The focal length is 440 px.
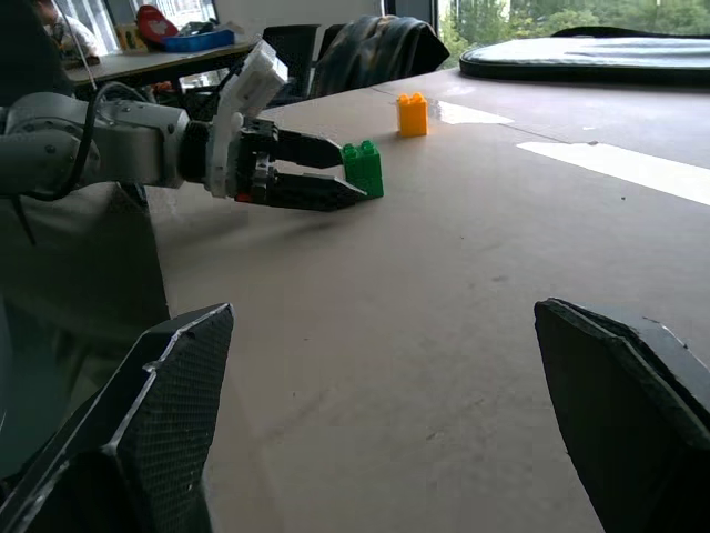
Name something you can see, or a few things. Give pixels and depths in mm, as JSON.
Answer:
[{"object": "green cube", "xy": [364, 168], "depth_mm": 361}, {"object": "yellow cube", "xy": [411, 114], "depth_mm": 499}]

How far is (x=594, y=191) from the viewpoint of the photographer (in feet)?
1.108

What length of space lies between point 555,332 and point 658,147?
0.404m

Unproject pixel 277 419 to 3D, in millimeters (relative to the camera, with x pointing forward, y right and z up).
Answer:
(198, -32, -70)

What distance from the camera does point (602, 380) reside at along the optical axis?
0.072m

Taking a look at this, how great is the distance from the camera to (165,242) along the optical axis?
0.347 metres

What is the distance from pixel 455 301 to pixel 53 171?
29.3 centimetres

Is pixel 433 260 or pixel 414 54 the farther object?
pixel 414 54

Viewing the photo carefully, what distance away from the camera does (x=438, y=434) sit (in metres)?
0.179

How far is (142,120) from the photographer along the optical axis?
332mm

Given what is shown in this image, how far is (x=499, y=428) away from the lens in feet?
0.583

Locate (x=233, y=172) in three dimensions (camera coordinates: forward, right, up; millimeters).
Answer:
(337, -89, 72)

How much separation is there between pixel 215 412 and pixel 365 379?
12.9 cm

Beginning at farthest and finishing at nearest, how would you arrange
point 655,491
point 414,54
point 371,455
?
point 414,54
point 371,455
point 655,491

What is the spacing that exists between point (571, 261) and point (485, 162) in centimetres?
17.9

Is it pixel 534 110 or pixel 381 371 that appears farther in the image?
pixel 534 110

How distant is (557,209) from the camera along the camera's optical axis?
0.320 metres

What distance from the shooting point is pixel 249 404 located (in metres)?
0.208
